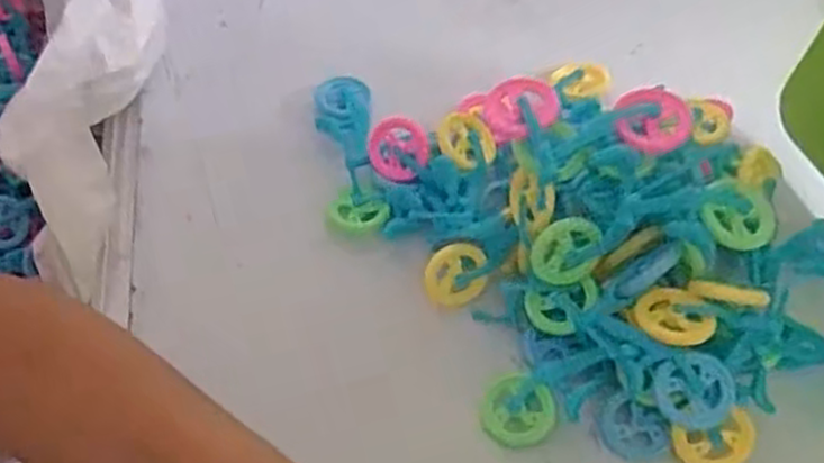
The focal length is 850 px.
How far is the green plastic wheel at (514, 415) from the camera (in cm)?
35.2
